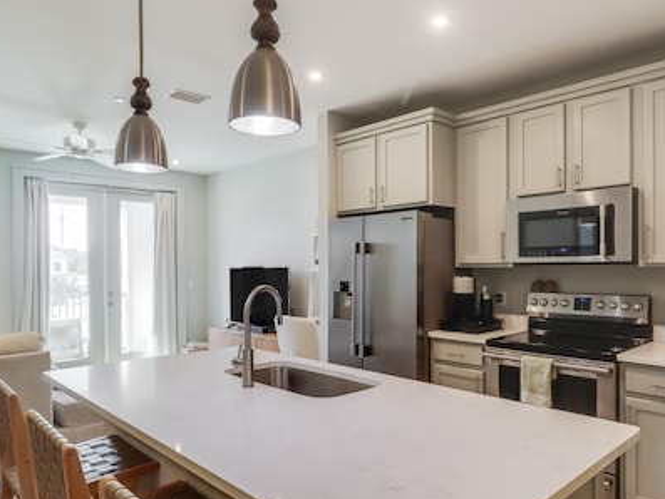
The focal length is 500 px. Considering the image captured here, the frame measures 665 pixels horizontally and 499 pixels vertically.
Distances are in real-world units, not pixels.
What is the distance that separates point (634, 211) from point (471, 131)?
4.04ft

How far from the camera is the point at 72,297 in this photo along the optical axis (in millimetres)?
5871

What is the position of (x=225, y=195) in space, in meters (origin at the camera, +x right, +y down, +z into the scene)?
(-1.41, -0.70, 6.71)

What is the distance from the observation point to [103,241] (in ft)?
20.1

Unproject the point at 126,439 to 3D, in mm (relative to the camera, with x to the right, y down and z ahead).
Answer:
(-841, 778, 2003)

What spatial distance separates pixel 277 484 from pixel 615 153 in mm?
2762

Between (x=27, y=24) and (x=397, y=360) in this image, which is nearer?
(x=27, y=24)

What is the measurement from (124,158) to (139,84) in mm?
312

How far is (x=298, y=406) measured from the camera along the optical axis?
5.26ft

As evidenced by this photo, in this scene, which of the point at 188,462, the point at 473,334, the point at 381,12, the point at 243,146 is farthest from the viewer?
the point at 243,146

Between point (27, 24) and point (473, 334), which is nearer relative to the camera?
point (27, 24)

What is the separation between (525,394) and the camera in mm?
2752

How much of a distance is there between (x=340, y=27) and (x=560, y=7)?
109 centimetres

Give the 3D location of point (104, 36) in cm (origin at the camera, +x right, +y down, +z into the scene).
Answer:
(-126, -117, 288)

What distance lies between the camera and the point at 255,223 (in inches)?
242

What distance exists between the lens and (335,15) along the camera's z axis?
2.65 m

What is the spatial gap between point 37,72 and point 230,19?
158cm

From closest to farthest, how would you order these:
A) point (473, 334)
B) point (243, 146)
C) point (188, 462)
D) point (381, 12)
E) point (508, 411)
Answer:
point (188, 462) < point (508, 411) < point (381, 12) < point (473, 334) < point (243, 146)

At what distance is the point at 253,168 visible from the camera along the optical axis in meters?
6.21

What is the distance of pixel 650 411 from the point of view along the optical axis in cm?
243

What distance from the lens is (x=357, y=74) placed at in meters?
3.40

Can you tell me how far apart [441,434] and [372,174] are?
2774mm

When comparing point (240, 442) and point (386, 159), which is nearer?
point (240, 442)
